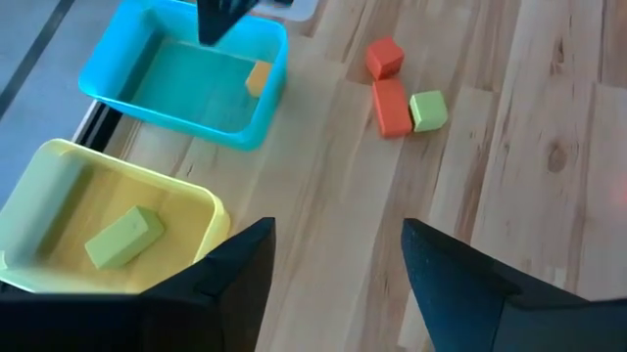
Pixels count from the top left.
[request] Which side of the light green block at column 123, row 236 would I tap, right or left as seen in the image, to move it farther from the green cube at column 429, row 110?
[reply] right
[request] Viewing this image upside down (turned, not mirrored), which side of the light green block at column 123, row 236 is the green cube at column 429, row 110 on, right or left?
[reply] left
